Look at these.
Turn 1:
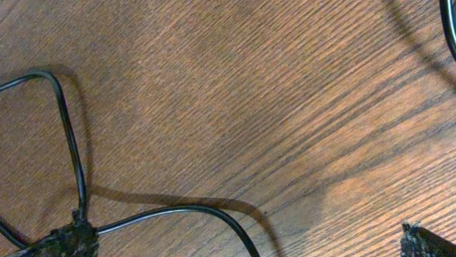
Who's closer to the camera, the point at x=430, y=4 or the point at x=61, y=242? the point at x=61, y=242
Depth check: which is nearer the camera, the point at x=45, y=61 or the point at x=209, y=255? the point at x=209, y=255
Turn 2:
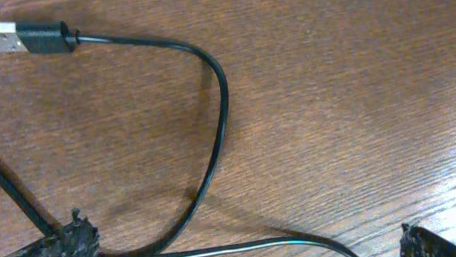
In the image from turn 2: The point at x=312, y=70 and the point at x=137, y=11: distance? ~8.4 centimeters
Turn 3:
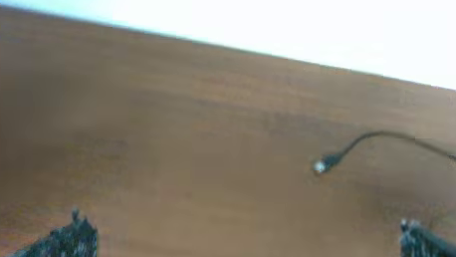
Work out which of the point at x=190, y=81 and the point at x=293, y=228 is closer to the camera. the point at x=293, y=228
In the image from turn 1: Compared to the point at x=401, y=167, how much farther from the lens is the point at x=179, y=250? ~4.0 centimeters
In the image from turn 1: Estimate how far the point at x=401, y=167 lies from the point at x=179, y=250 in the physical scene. ~10.8 centimeters
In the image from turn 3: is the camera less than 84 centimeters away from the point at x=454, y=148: yep
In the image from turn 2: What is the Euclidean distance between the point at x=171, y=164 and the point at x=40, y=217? ~5.7 centimeters
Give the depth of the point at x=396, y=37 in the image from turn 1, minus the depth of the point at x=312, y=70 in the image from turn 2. -3.5 centimeters
